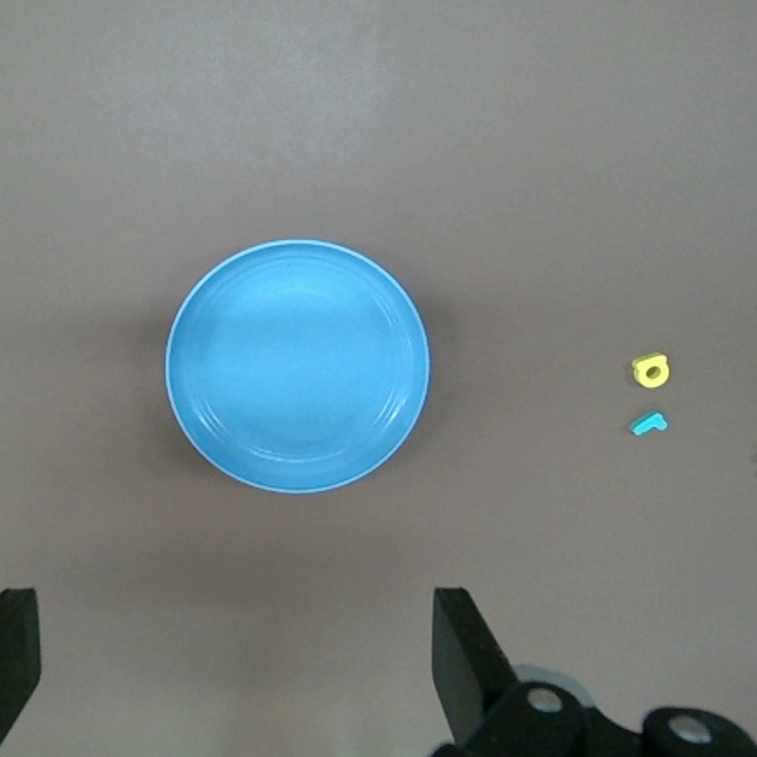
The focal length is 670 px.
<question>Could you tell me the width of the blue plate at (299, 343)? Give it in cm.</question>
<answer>About 19.8 cm</answer>
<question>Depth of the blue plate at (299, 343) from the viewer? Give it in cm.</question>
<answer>About 51.8 cm</answer>
